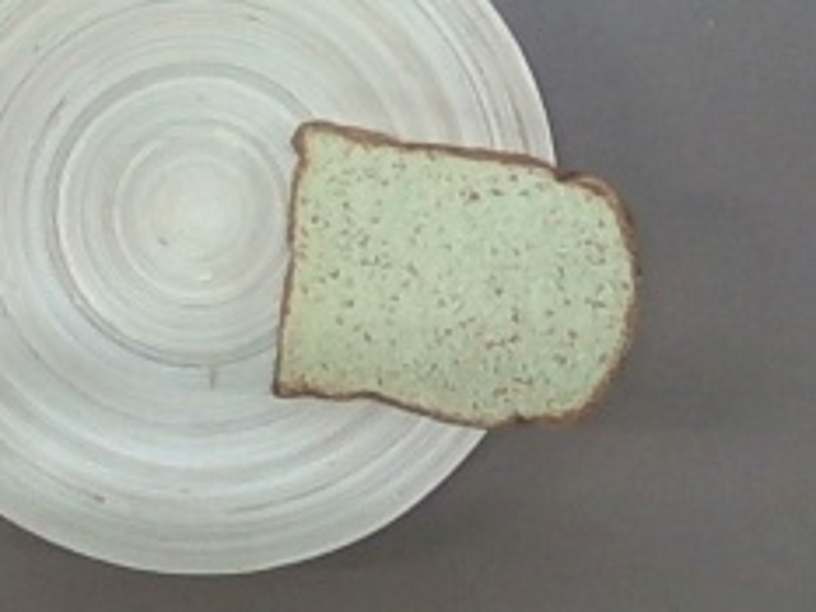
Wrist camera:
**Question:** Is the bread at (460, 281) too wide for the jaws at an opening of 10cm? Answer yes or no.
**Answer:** Yes.

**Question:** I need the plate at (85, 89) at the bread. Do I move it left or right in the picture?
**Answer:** right

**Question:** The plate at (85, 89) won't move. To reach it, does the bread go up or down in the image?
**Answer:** up

